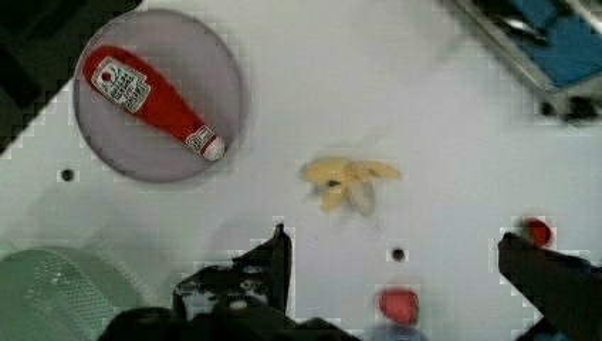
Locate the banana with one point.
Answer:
(348, 183)

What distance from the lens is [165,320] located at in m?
0.093
